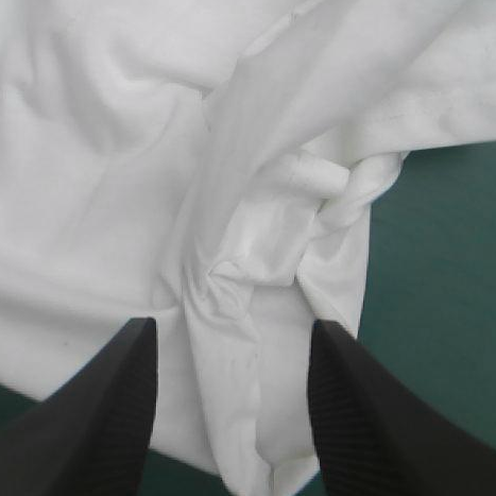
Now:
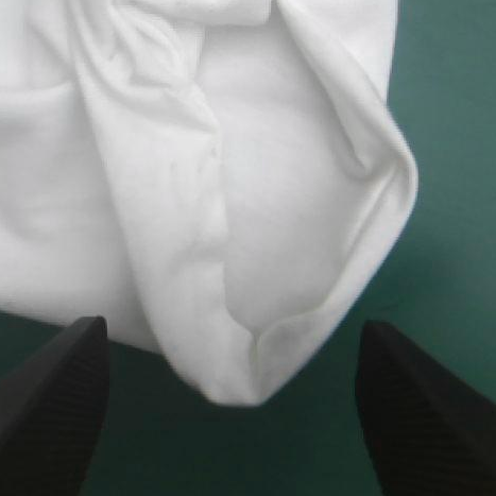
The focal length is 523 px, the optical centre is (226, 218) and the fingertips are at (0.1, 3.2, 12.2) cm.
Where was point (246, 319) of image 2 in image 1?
[268, 456]
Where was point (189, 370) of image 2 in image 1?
[234, 485]
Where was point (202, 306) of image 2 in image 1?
[243, 447]
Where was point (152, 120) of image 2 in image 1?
[223, 335]
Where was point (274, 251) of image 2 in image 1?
[284, 413]
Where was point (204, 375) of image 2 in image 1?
[242, 489]
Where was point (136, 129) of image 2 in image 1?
[214, 339]
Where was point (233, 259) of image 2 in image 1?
[258, 416]
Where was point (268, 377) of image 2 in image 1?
[280, 494]
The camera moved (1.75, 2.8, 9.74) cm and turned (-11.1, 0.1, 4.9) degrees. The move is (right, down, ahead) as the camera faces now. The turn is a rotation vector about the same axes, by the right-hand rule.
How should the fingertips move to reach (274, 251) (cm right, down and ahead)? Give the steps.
In image 1: (284, 413)
Lens distortion: small
Corrected for the turn = (284, 413) rotated by (11.1, -0.1, -4.9) degrees = (292, 299)
Disparity in y = 299 − 251 = 48 px
Pixels from centre = 299 − 218 = 81 px
Depth = (focal length × move down − pixels from centre × move ahead) / disparity = (523 × 2.8 − 81 × 9.74) / 48 = (1464.4 − 788.94) / 48 = 675.46 / 48 = 14.1 cm
Right of the camera = (x − centre x) × depth / focal length = (274 − 226) × 14.1 / 523 = 1.3 cm
Down from the camera = (y − centre y) × depth / focal length = (251 − 218) × 14.1 / 523 = 0.9 cm
From the fingertips = (right, down, depth) − fingertips = (1.3, 0.9, 14.1) − (0.1, 3.2, 12.2) = (1.2, -2.3, 1.9) cm
Between the fingers? no
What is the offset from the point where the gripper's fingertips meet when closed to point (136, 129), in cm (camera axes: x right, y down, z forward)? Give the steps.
In image 1: (214, 339)
Lens distortion: small
Corrected for the turn = (214, 339) rotated by (11.1, -0.1, -4.9) degrees = (219, 236)
Disparity in y = 236 − 129 = 107 px
Pixels from centre = 236 − 218 = 18 px
Depth = (focal length × move down − pixels from centre × move ahead) / disparity = (523 × 2.8 − 18 × 9.74) / 107 = (1464.4 − 175.32) / 107 = 1289.08 / 107 = 12.0 cm
Right of the camera = (x − centre x) × depth / focal length = (136 − 226) × 12.0 / 523 = -2.1 cm
Down from the camera = (y − centre y) × depth / focal length = (129 − 218) × 12.0 / 523 = -2.0 cm
From the fingertips = (right, down, depth) − fingertips = (-2.1, -2.0, 12.0) − (0.1, 3.2, 12.2) = (-2.2, -5.2, -0.2) cm
Between the fingers? no
